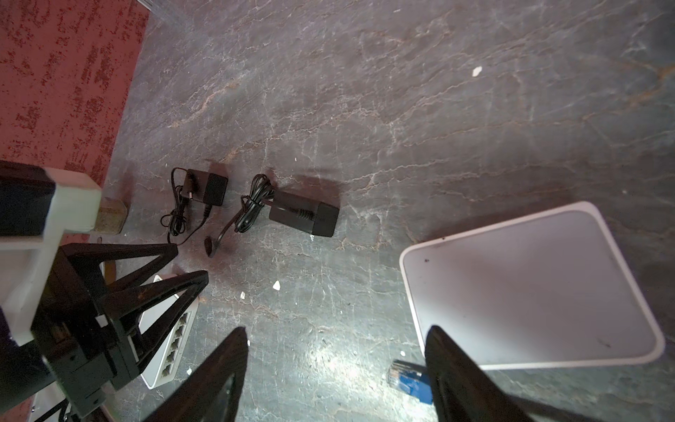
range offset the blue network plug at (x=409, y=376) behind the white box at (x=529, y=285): 34 mm
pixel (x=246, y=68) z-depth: 318 mm
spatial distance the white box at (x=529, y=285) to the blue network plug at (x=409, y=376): 93 mm
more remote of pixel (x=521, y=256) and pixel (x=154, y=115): pixel (x=154, y=115)
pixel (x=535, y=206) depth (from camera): 147 mm
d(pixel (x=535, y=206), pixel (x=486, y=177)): 32 mm
